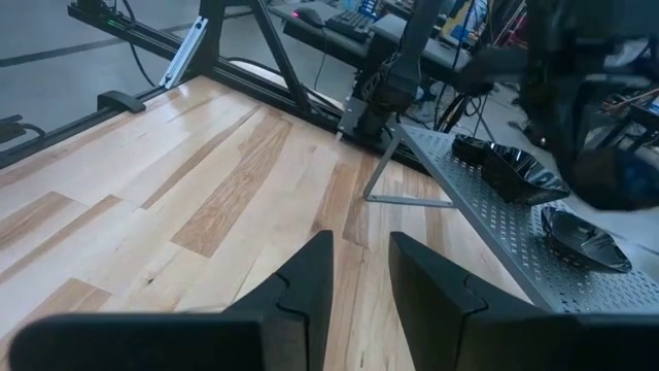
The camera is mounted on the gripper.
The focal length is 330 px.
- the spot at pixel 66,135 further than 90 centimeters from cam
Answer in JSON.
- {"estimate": false}
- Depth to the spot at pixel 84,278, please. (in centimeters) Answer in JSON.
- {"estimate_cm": 28.8}
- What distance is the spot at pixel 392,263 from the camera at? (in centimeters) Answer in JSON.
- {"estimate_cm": 10.1}
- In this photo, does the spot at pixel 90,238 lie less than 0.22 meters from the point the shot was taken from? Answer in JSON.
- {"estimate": false}
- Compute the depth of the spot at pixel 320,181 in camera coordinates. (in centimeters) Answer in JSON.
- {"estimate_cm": 54.1}
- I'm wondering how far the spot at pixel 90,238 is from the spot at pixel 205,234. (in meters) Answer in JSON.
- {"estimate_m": 0.107}
